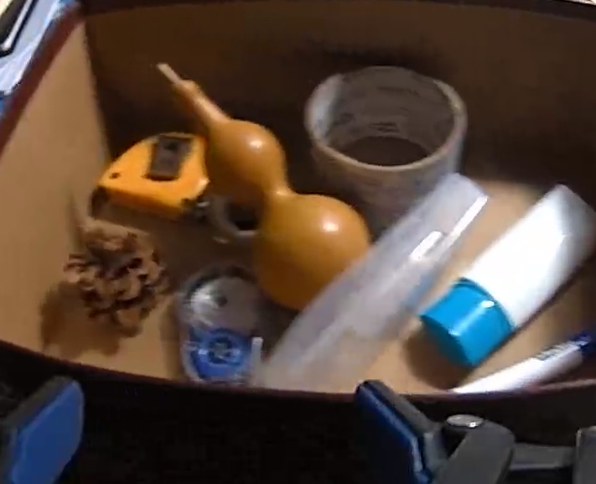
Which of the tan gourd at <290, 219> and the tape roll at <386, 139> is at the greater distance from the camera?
The tape roll.
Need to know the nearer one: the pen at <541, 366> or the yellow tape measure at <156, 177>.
The pen.
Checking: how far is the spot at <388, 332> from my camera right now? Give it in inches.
Approx. 10.7 in.
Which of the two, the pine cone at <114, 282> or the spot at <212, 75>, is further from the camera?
The spot at <212, 75>.
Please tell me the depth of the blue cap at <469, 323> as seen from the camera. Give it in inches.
Approx. 11.2 in.
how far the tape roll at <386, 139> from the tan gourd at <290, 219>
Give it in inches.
Approx. 4.6 in.
